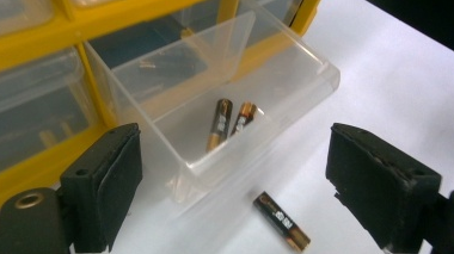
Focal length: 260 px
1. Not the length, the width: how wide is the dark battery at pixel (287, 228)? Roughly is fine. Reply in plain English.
That'd be about 14 mm.
